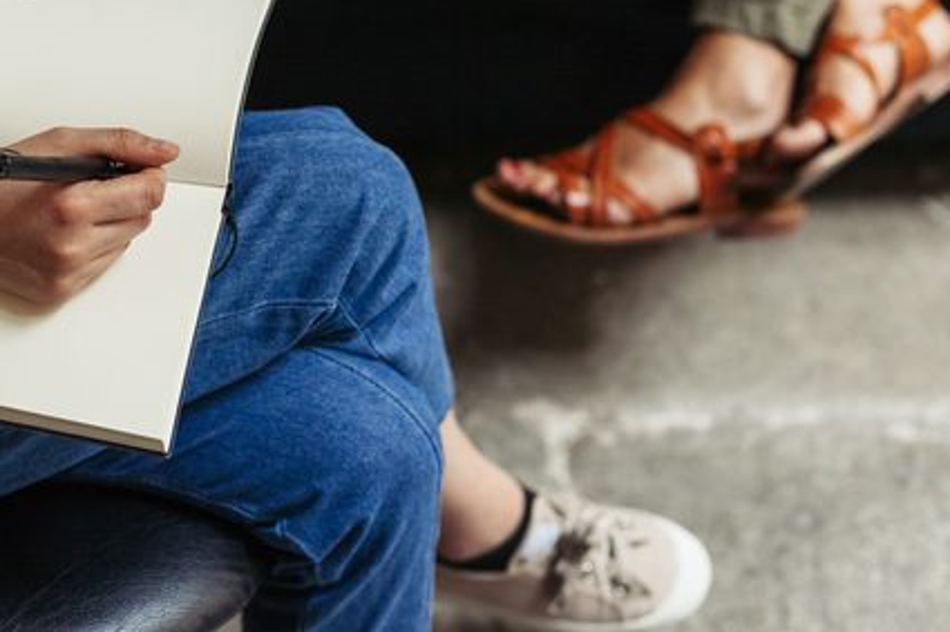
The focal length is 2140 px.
Q: distance between the white sneaker at pixel (591, 572) and point (222, 43)? Reply in plain English.
approx 0.50 meters

Along the viewing direction, how far away is the black pen? Reply in plain English.
1.12 meters, roughly.

Which one is more distant from the lens: the brown leather sandal at pixel (642, 217) or the open notebook? Reply in plain English.
The brown leather sandal sits farther back.

I'd like the distance from the camera to the white sneaker. Reply in plain English.
It's about 1.49 meters away.

Need the farther of point (577, 59) and point (222, 43) from the camera. Reply in plain English.
Point (577, 59), by depth.

depth of point (736, 543)
Reply in plain English.
It's roughly 1.59 meters from the lens.

I want to know how far point (517, 425) is from the camera. Reply in plain English.
It's 1.66 meters away.

